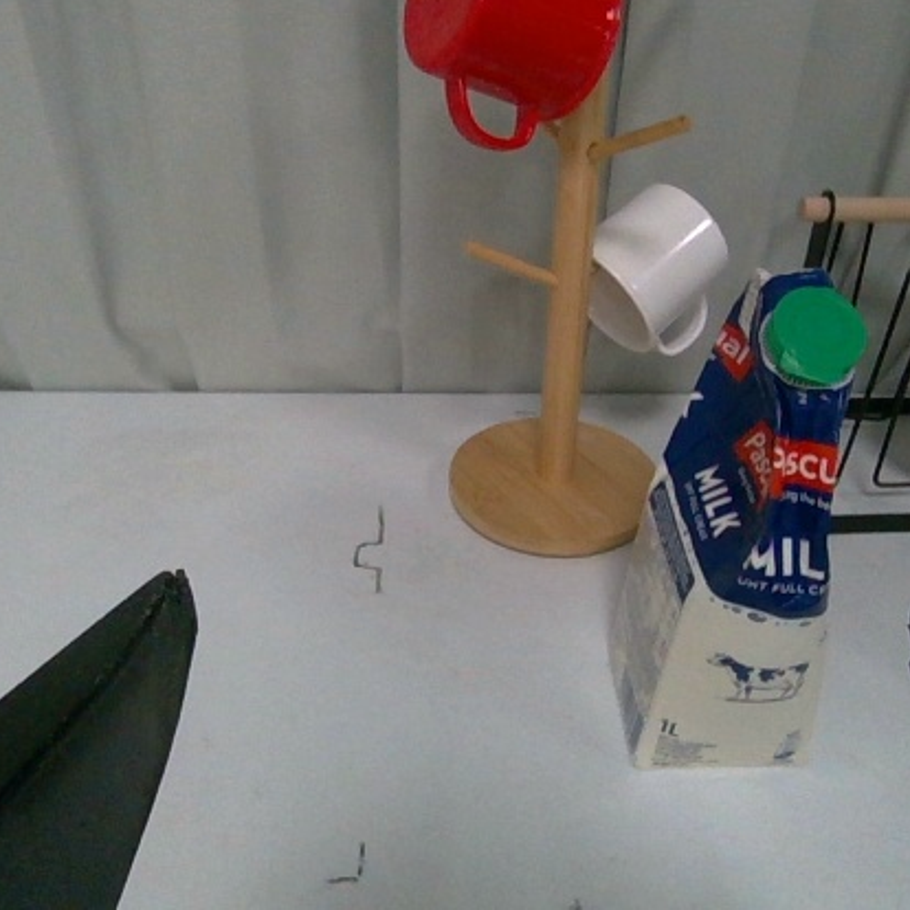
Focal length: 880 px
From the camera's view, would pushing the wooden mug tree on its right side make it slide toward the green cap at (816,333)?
No.

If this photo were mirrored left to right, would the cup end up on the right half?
No.

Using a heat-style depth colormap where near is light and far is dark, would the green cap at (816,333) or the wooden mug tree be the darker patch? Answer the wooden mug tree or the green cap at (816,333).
The wooden mug tree.

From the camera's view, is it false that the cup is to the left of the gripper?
Yes.

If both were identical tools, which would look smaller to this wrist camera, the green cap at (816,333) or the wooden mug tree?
The wooden mug tree.

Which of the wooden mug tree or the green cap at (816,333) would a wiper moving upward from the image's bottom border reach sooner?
The wooden mug tree.

